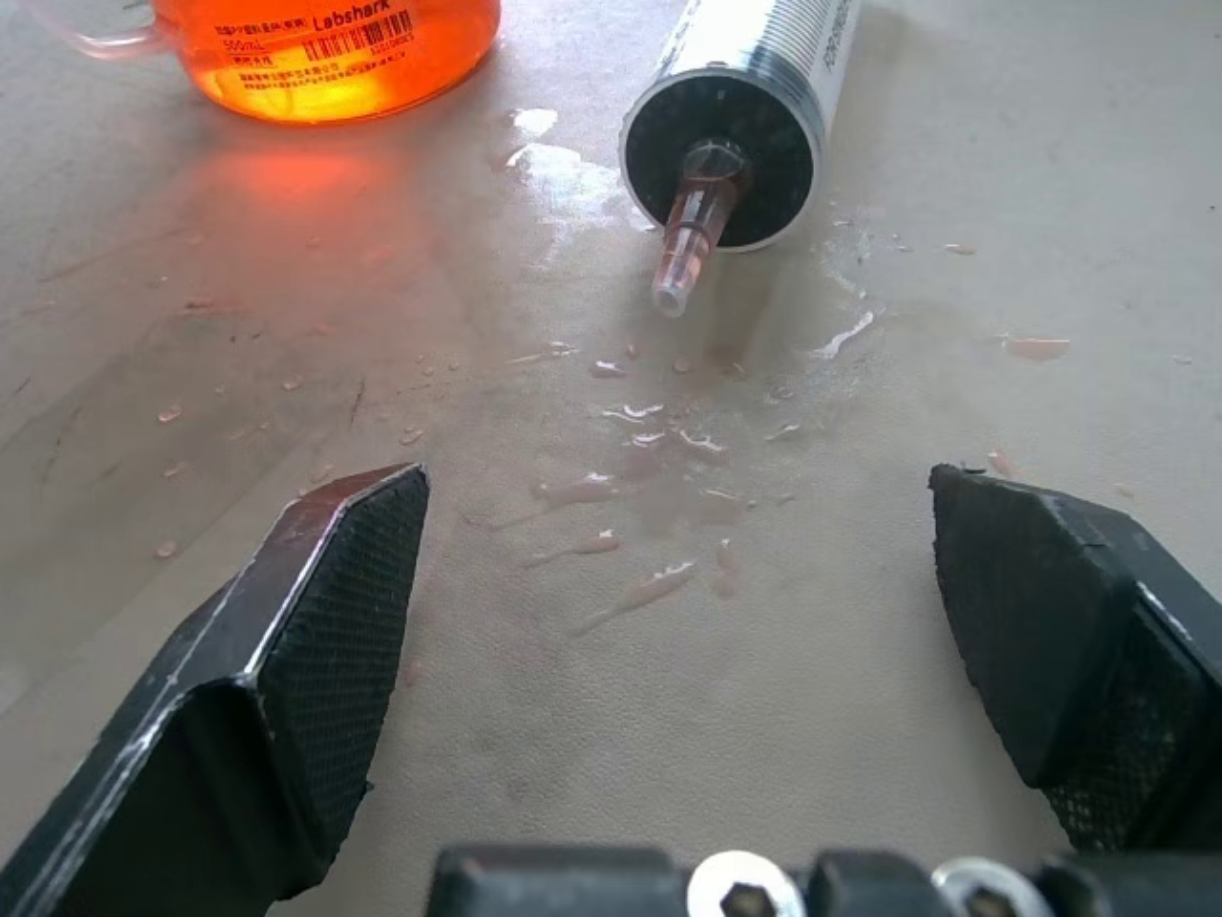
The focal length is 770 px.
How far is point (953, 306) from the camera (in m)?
0.13
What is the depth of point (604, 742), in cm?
9.3
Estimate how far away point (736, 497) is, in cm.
11.2
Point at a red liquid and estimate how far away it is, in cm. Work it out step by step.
Position in the image: (327, 48)
Endpoints: (180, 62), (480, 62)
Span in the image = 480 - 180 = 300 px
Actual span ~ 6.8 cm
Depth = focal length * actual span / span in the image = 770 * 6.8 / 300 = 17.5 cm
